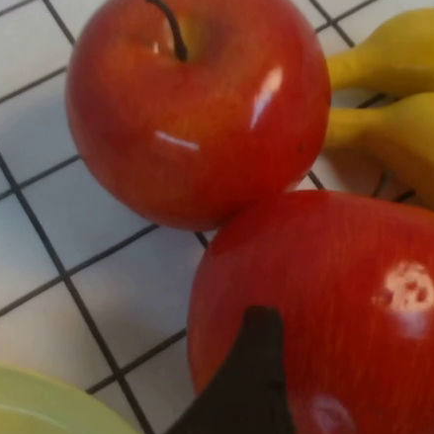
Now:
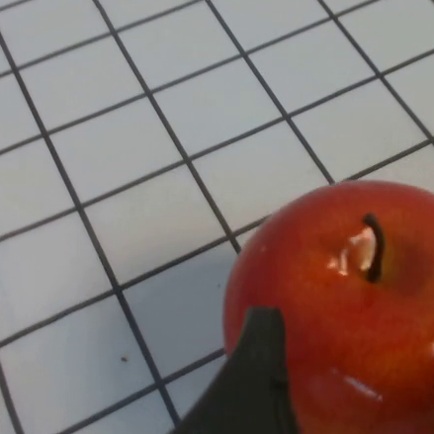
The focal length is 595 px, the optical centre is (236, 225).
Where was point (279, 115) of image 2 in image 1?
out of view
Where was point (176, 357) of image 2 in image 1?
[31, 166]
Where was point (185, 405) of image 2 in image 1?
[39, 206]
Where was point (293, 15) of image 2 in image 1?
out of view
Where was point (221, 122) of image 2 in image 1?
out of view
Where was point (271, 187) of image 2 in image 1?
hidden
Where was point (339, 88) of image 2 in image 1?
out of view
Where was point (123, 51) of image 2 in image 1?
out of view
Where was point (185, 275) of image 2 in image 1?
[40, 96]
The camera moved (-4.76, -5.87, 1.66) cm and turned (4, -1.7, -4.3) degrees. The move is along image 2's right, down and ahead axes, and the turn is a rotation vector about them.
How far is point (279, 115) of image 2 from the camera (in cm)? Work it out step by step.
Match in image 1: out of view, so can't triangulate
Depth by eye ≈ 25.9 cm
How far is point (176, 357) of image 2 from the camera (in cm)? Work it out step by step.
Match in image 1: (31, 166)
Lens distortion: small
Corrected for the turn = (31, 166) rotated by (-4, 1.7, 4.3) degrees = (55, 194)
Shift in y = 194 - 357 = -163 px
Pixels from centre = 194 - 225 = -31 px
Depth = (focal length · move down - pixels from centre · move ahead) / shift = (595 · (-5.87) - (-31) · 1.66) / (-163) = (-3492.65 - (-51.46)) / (-163) = -3441.19 / (-163) = 21.1 cm
